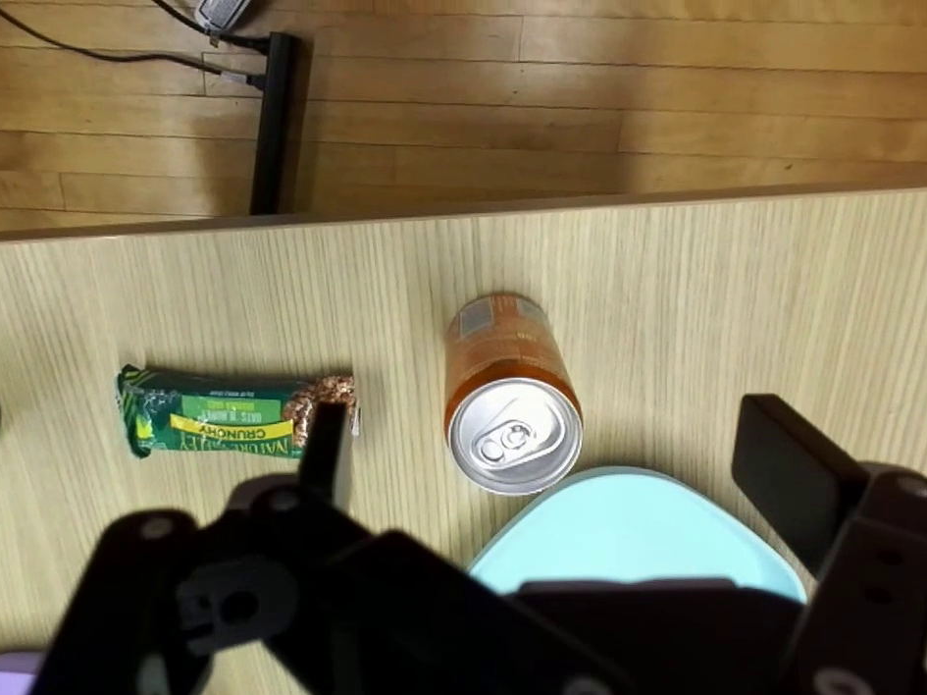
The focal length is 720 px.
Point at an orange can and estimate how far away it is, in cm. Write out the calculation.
Position in the image: (513, 408)
Edge pixels: (445, 418), (566, 373)
Span in the image = sqrt((566 - 445)**2 + (418 - 373)**2) = 129 px
Real span ~ 5.4 cm
Distance = focal length * real span / span in the image = 720 * 5.4 / 129 = 30.1 cm
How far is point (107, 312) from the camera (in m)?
0.389
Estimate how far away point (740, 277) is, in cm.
36.5
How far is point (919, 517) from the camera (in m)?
0.100
